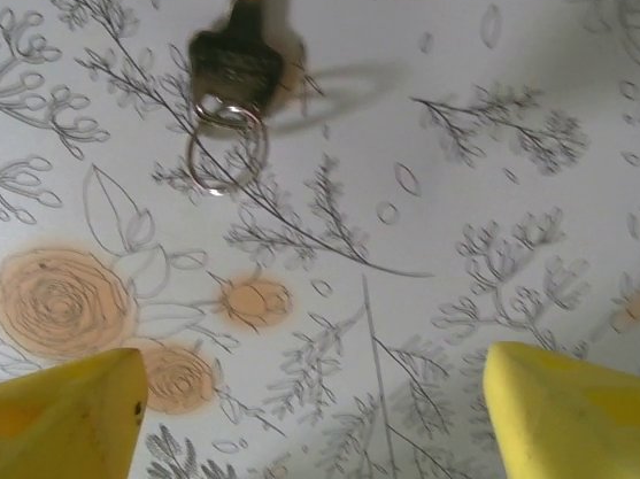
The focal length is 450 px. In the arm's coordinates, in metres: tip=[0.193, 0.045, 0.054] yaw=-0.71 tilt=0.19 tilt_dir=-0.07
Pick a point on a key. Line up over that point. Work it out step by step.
Key: pixel (236, 68)
Going straight down, the gripper lands at: (291, 271)
Error right in the picture ≈ -0.013 m
Error up in the picture ≈ 0.059 m
Picture right, in the arm's axes = (cos(yaw), sin(yaw)) = (cos(-0.71), sin(-0.71)) = (0.758, -0.652)
Picture up, in the arm's axes = (-sin(yaw), cos(yaw)) = (0.652, 0.758)
Move = error right × picture right + error up × picture up = -0.013 × (0.758, -0.652) + 0.059 × (0.652, 0.758) = (0.029, 0.053) m
Target = tip + move = (0.193, 0.045) + (0.029, 0.053) = (0.222, 0.098) m
Length of the move = √(0.029² + 0.053²) = 0.060 m
Lined up already (within 0.02 m)? 0.060 ≥ 0.02, so no
